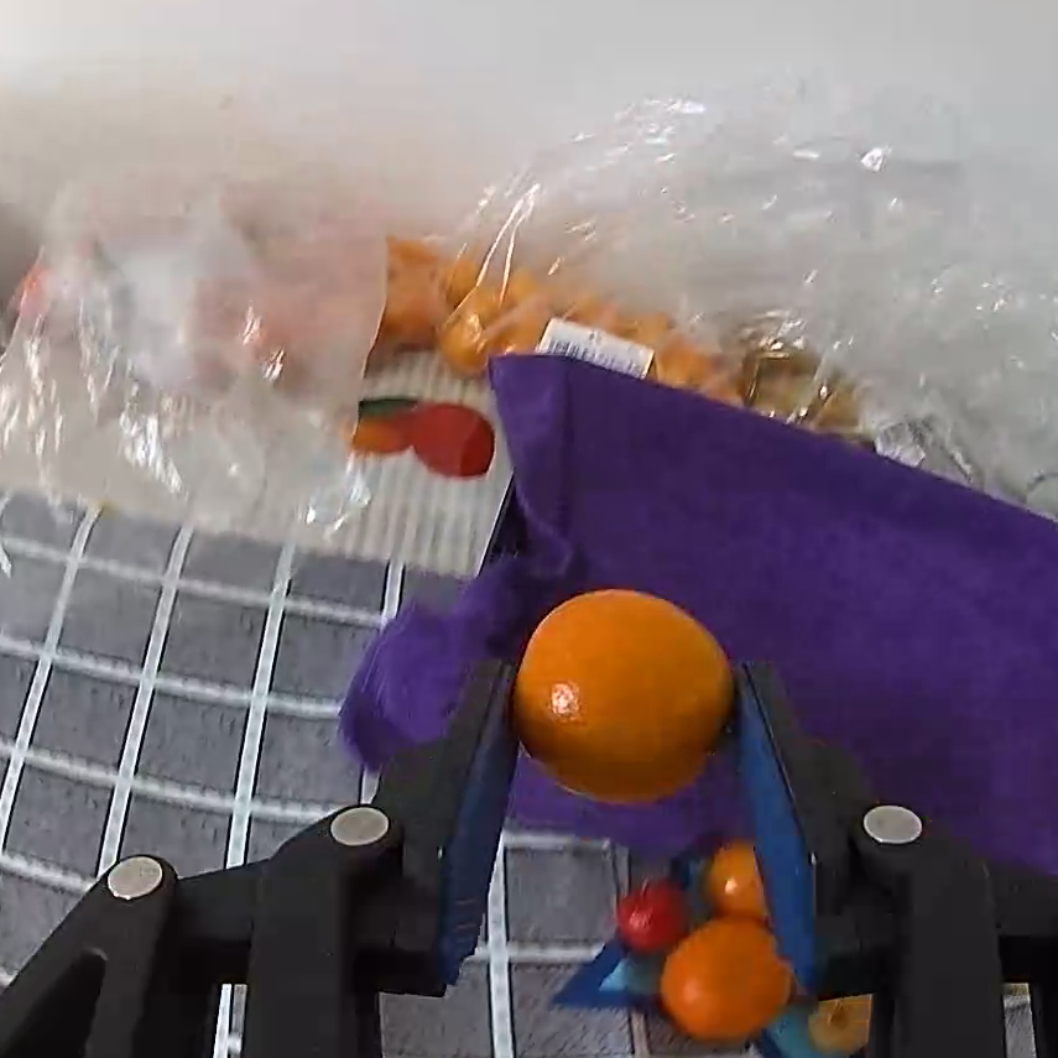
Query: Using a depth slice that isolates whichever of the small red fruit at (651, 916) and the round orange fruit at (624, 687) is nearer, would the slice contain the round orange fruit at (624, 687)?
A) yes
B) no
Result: A) yes
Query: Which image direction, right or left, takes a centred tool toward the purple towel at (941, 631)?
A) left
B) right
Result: B) right
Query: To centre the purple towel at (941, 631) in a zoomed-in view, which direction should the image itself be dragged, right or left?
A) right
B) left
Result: B) left
